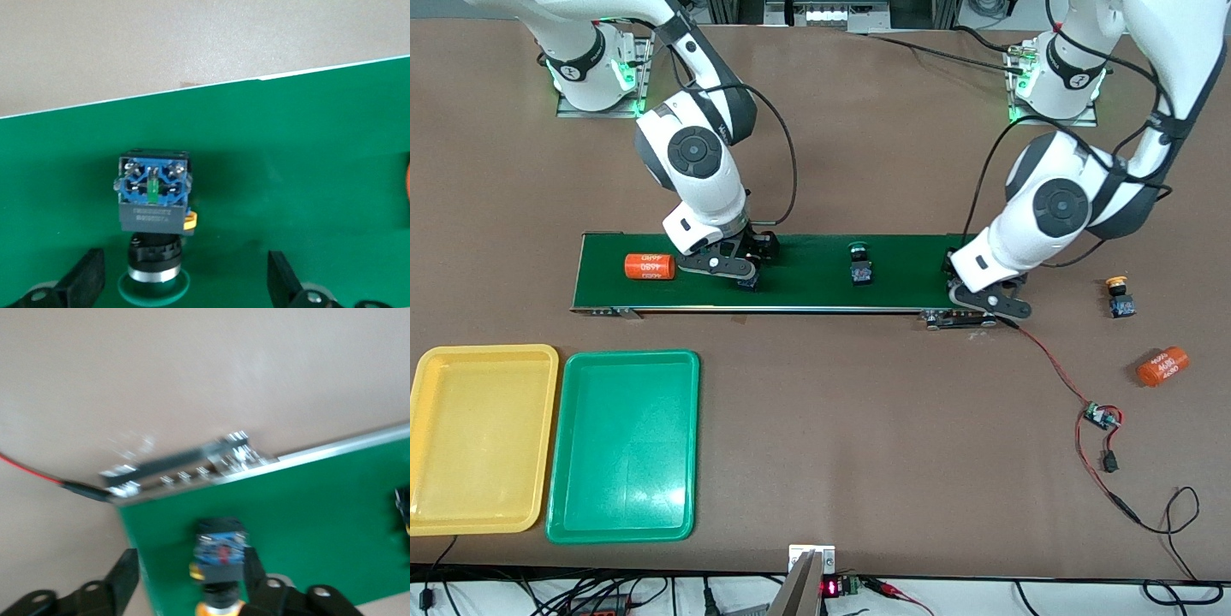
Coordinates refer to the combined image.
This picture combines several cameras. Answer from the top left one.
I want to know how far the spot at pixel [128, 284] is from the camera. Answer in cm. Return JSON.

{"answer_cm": 15.4}

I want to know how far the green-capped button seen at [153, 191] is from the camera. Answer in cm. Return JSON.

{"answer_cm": 13.8}

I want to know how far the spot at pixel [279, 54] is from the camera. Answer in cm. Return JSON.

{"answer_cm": 21.6}

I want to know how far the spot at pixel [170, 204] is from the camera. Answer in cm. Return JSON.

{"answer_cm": 13.9}

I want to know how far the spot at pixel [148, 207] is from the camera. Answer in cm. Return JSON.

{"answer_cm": 14.0}

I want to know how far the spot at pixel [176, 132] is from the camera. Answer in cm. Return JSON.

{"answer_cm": 15.5}

